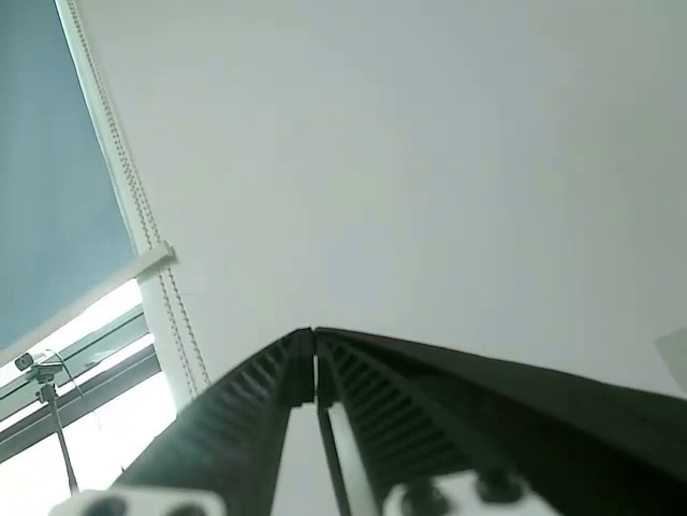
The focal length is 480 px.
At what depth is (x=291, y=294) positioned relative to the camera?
2.444ft

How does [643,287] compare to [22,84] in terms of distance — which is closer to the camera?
[643,287]

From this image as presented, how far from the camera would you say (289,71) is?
2.713ft

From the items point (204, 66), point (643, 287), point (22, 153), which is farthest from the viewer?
point (22, 153)

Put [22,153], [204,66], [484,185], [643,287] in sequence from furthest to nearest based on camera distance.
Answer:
1. [22,153]
2. [204,66]
3. [484,185]
4. [643,287]

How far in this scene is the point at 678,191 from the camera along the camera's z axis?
648 mm

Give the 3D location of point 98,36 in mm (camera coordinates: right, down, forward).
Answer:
(-472, -432, 942)

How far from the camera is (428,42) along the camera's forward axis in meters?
0.779

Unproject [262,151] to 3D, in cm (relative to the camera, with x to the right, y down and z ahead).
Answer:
(-13.2, -18.0, 80.7)

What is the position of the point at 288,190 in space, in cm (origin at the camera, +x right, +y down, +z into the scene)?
(-8.6, -11.0, 78.1)

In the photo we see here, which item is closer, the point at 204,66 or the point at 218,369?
the point at 218,369

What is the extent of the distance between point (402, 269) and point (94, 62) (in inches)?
28.07

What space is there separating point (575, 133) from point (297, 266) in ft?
1.473

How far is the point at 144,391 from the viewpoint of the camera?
2.981ft

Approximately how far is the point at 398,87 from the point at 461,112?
109 mm

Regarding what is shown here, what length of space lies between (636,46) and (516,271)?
373mm

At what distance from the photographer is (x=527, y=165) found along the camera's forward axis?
702 millimetres

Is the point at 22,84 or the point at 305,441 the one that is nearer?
the point at 305,441

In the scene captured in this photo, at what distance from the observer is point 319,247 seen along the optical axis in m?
0.750

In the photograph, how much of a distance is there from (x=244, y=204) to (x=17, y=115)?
0.607 m

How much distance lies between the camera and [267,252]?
0.768m

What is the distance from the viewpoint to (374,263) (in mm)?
724

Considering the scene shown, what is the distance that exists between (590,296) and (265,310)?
1.514ft
